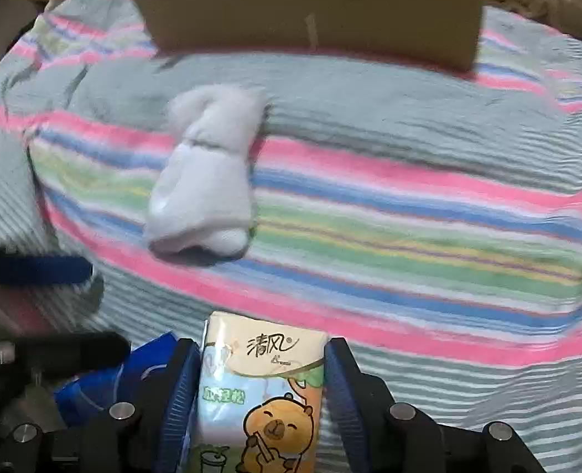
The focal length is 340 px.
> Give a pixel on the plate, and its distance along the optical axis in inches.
Not found
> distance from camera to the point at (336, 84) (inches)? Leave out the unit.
7.3
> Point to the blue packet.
(100, 390)
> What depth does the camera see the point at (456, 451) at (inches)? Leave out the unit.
2.6
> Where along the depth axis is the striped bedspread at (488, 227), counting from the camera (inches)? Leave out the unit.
5.6
